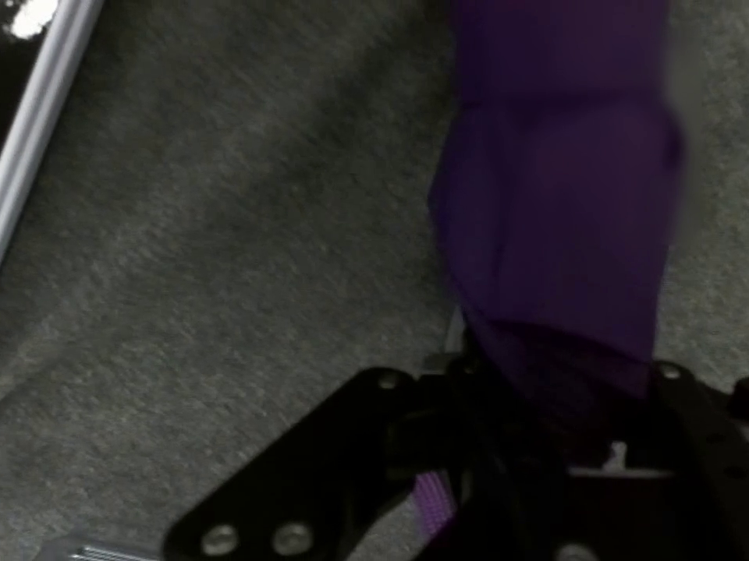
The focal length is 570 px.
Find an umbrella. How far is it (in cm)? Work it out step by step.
Position in the image: (562, 210)
Edges: (429, 206), (674, 232)
Apparent size = sqrt((674 - 429)**2 + (232 - 206)**2) = 246 px
Real size ~ 5.1 cm
Depth = focal length * real size / apparent size = 570 * 5.1 / 246 = 11.8 cm
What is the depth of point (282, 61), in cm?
14.7
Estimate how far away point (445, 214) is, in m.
0.122
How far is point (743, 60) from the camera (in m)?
0.164
